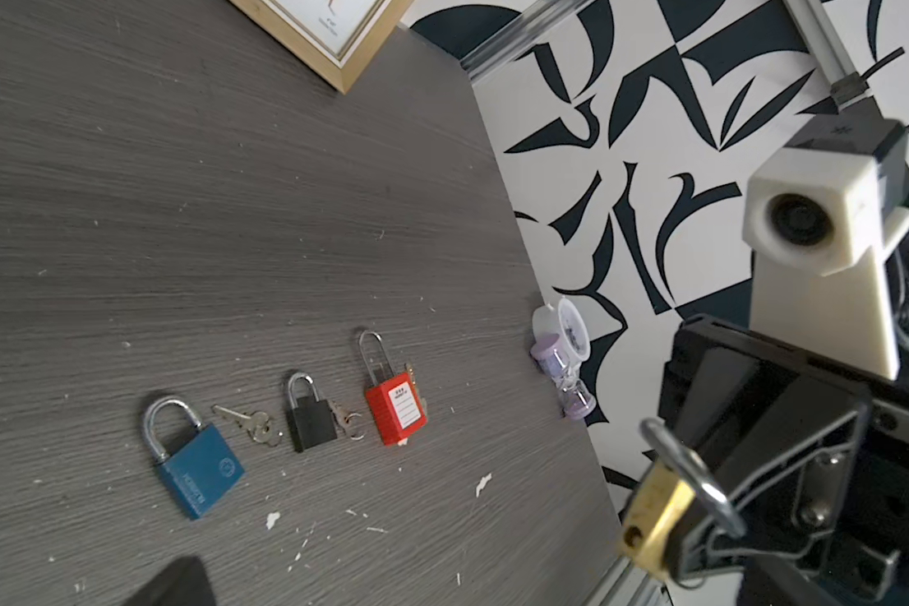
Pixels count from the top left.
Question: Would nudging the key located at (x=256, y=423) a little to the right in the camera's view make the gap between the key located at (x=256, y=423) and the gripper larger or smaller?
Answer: Smaller

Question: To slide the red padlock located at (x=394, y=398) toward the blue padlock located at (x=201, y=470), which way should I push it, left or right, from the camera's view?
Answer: Left

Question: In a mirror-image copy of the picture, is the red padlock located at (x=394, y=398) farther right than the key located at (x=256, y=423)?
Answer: No

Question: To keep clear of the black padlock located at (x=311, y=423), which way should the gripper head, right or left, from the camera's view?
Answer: Right

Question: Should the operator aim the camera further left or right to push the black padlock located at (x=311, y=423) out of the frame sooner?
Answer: Right

